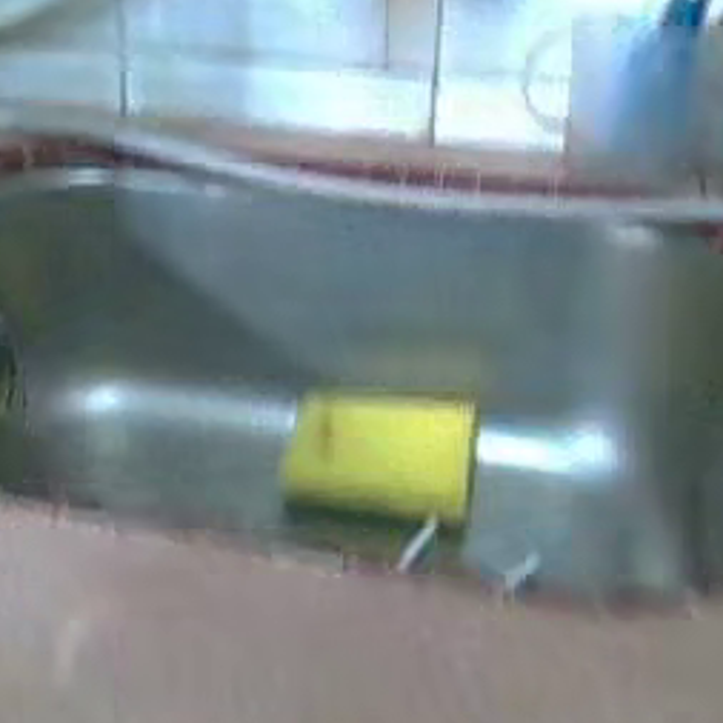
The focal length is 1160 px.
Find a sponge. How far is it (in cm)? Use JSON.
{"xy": [378, 458], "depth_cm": 59.1}
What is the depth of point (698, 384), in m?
0.525
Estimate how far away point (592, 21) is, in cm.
59.0
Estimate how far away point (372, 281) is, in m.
0.607
